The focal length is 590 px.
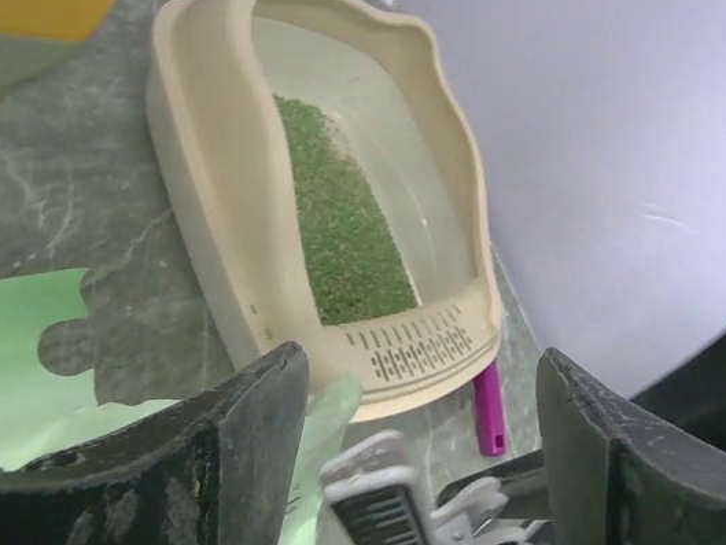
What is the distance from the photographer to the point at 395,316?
0.493 meters

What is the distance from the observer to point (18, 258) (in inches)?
16.23

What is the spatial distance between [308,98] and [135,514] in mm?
606

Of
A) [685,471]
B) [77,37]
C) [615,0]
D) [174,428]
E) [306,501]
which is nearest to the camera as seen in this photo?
[685,471]

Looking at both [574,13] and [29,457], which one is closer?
[29,457]

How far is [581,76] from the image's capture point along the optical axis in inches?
27.85

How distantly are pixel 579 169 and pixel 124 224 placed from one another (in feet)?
1.740

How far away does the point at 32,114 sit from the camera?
1.506 ft

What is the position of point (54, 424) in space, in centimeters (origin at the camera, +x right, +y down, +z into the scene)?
(-10.7, 5.4, 22.2)

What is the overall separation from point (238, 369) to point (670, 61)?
566 mm

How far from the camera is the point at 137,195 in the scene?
1.586ft

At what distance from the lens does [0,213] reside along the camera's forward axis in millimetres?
418

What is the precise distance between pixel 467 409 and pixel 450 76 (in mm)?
483

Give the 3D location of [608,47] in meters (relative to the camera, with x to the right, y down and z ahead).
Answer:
(0.294, -0.270, 0.678)

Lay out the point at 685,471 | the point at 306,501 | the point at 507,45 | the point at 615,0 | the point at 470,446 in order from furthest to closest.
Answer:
1. the point at 507,45
2. the point at 615,0
3. the point at 470,446
4. the point at 306,501
5. the point at 685,471

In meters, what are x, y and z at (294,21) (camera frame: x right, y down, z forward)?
(-0.059, -0.223, 0.544)

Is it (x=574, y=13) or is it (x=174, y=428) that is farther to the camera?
(x=574, y=13)

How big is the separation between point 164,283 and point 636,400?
37.1cm

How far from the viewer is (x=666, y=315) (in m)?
0.680

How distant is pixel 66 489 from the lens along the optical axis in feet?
0.208

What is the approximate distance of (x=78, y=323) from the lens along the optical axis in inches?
16.52

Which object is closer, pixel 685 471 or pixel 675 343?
pixel 685 471

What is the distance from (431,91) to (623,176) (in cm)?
27.9
